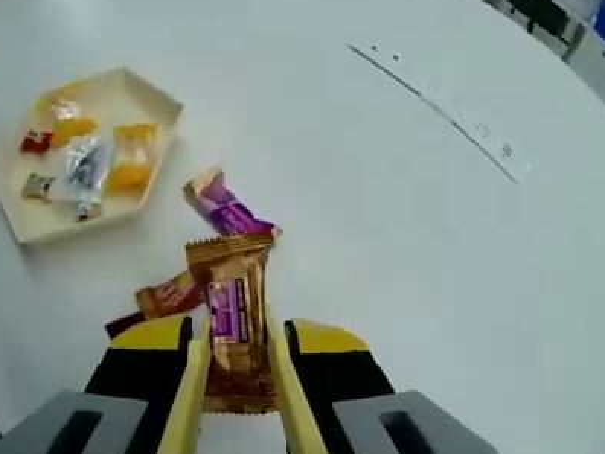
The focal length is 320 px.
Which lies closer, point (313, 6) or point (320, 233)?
point (320, 233)

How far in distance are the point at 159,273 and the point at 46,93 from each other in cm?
26.1

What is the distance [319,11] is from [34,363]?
602mm

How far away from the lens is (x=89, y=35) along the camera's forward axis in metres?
0.367

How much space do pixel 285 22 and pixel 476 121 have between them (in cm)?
31.4

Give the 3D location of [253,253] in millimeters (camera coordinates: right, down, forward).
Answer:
(-21, 12, 140)

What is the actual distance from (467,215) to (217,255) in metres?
0.262

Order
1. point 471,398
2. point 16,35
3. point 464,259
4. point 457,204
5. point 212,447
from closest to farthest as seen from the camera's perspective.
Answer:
point 212,447, point 471,398, point 464,259, point 457,204, point 16,35

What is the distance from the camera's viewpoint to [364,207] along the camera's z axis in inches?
11.29

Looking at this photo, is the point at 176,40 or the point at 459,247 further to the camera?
the point at 176,40

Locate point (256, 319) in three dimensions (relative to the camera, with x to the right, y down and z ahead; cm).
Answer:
(-1.7, 3.7, 12.5)

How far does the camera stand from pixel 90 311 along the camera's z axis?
0.210 m

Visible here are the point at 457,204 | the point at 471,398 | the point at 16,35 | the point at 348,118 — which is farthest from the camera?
the point at 16,35

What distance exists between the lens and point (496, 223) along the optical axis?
0.982 feet

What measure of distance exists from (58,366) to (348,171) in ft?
1.011

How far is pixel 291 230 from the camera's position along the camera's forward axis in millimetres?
268

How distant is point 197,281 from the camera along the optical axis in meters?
0.132

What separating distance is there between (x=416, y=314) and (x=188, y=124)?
0.927 ft

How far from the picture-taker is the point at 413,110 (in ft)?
1.170

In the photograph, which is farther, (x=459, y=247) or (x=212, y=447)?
(x=459, y=247)

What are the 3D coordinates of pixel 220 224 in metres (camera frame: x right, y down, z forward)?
(-0.064, -0.001, 0.247)

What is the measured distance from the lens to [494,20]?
1.868 ft

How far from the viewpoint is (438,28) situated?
1.581 ft
